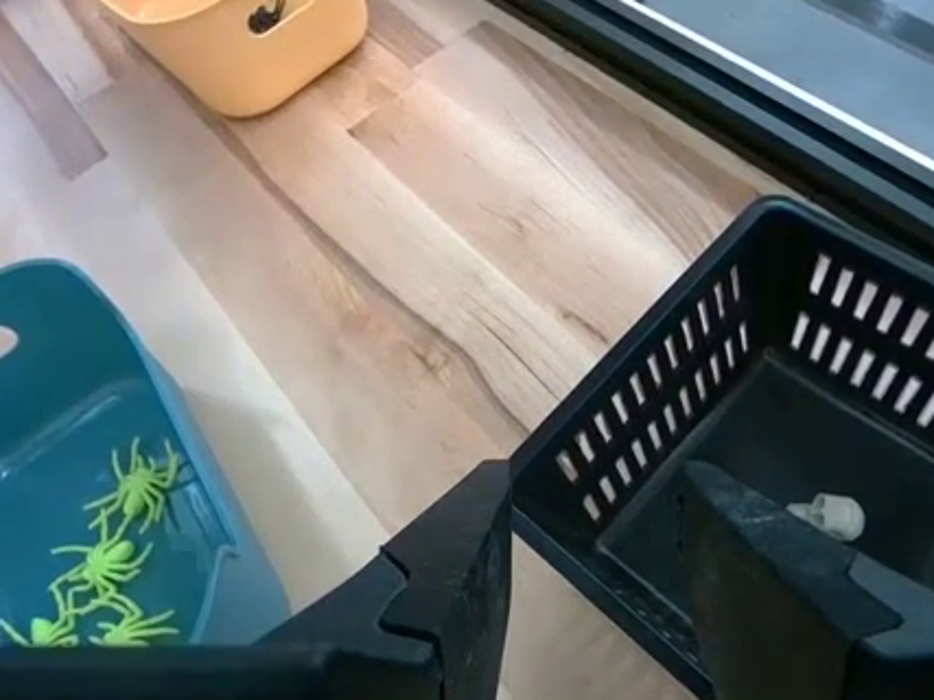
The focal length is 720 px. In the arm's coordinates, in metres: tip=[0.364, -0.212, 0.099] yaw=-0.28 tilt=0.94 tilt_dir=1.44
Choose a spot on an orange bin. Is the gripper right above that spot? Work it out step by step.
Orange bin: at (248, 44)
Going straight down, the gripper lands at: (640, 592)
Gap right in the image ≈ -0.145 m
Gap up in the image ≈ 0.233 m
Image right, in the arm's axes = (cos(yaw), sin(yaw)) = (cos(-0.28), sin(-0.28)) = (0.961, -0.276)
Image up, in the arm's axes = (-sin(yaw), cos(yaw)) = (0.276, 0.961)
Move = gap right × image right + gap up × image up = -0.145 × (0.961, -0.276) + 0.233 × (0.276, 0.961) = (-0.075, 0.264) m
Target = tip + move = (0.364, -0.212) + (-0.075, 0.264) = (0.289, 0.052) m
Length of the move = √((-0.075)² + 0.264²) = 0.274 m
Lined up (within 0.02 m)? 0.274 ≥ 0.02, so no
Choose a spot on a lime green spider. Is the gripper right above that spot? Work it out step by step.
Lime green spider: at (141, 495)
Going straight down, the gripper lands at: (640, 592)
Gap right in the image ≈ -0.163 m
Gap up in the image ≈ 0.050 m
Image right, in the arm's axes = (cos(yaw), sin(yaw)) = (cos(-0.28), sin(-0.28)) = (0.961, -0.276)
Image up, in the arm's axes = (-sin(yaw), cos(yaw)) = (0.276, 0.961)
Move = gap right × image right + gap up × image up = -0.163 × (0.961, -0.276) + 0.050 × (0.276, 0.961) = (-0.143, 0.093) m
Target = tip + move = (0.364, -0.212) + (-0.143, 0.093) = (0.221, -0.119) m
Length of the move = √((-0.143)² + 0.093²) = 0.171 m
Lined up (within 0.02 m)? 0.171 ≥ 0.02, so no
